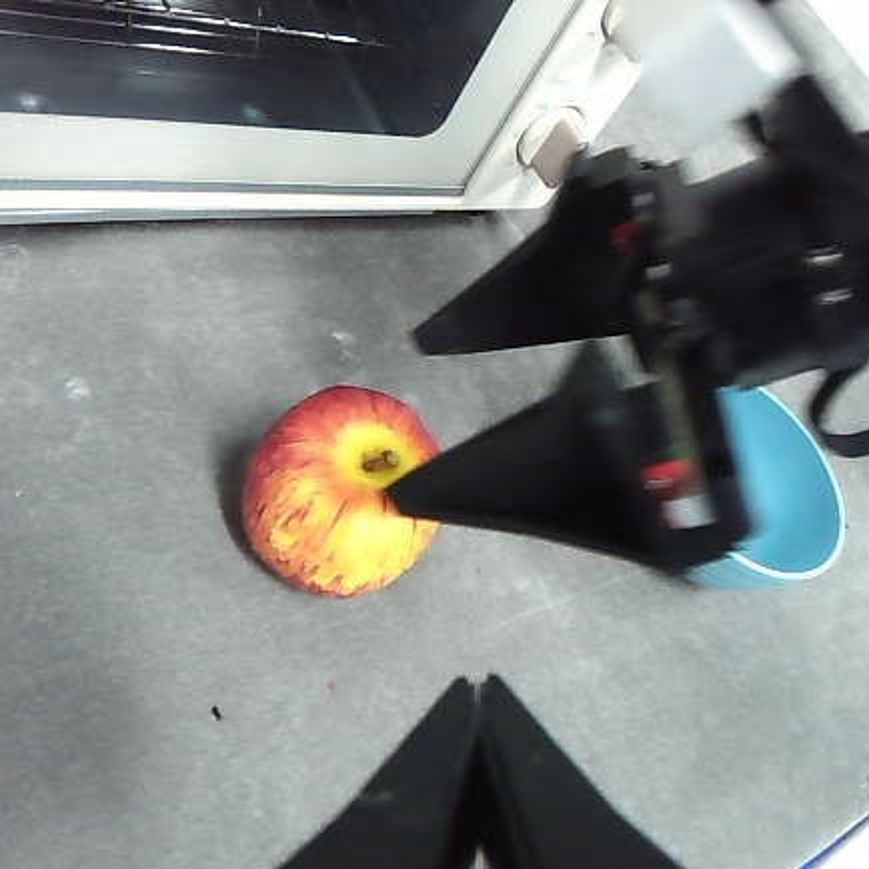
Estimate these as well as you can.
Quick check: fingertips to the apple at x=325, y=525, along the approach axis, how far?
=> 0.182m
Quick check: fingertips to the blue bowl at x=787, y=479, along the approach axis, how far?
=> 0.346m
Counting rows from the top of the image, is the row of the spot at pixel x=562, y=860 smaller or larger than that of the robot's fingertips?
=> Larger
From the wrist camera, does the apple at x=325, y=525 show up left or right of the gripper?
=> Left
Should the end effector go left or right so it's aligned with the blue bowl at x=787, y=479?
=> Right
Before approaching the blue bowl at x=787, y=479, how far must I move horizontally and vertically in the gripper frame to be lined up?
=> Right by 0.162m and down by 0.097m
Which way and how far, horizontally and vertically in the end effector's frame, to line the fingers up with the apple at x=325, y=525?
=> Left by 0.054m and down by 0.052m
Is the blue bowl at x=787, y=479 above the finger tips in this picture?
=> Yes
